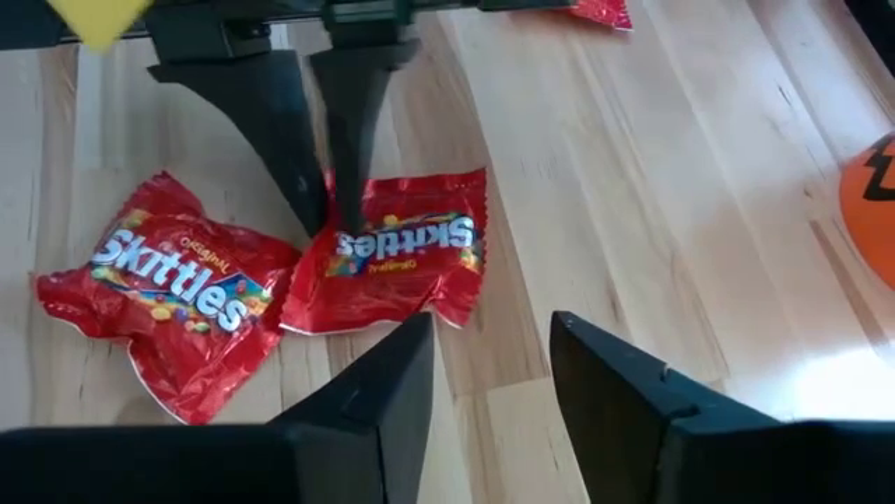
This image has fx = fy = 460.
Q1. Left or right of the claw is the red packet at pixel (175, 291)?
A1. left

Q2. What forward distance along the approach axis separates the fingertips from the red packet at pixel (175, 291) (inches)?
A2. 1.7

